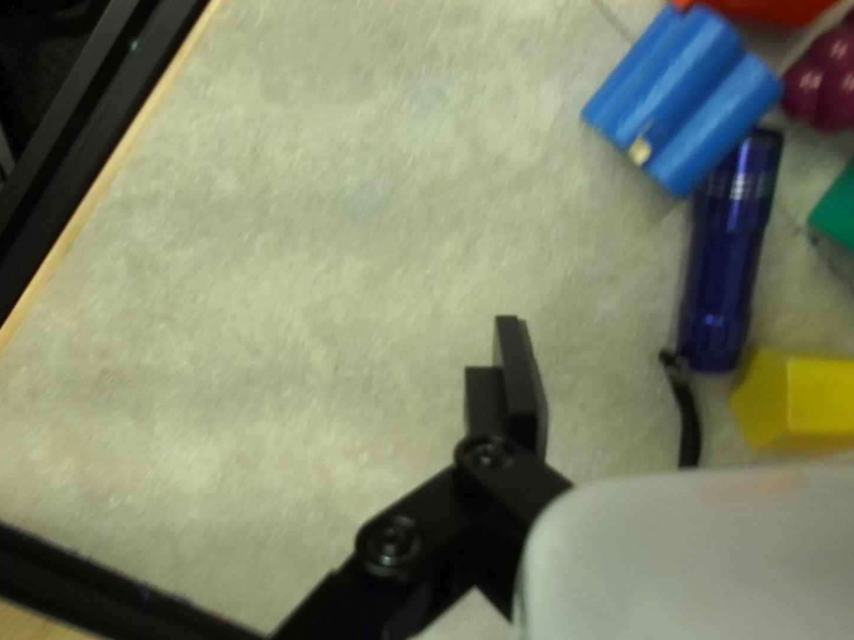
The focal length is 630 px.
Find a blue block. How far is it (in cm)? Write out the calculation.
Position in the image: (687, 94)
Edges: (630, 50), (740, 140)
Size in pixels = sqrt((740 - 630)^2 + (140 - 50)^2) = 142 px
Physical size: about 4.1 cm
Depth = focal length * physical size / size in pixels = 630 * 4.1 / 142 = 18.2 cm
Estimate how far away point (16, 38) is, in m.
0.37
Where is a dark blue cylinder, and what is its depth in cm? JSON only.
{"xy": [738, 187], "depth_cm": 20.5}
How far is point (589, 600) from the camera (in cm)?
6.8
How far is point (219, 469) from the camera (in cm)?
26.9
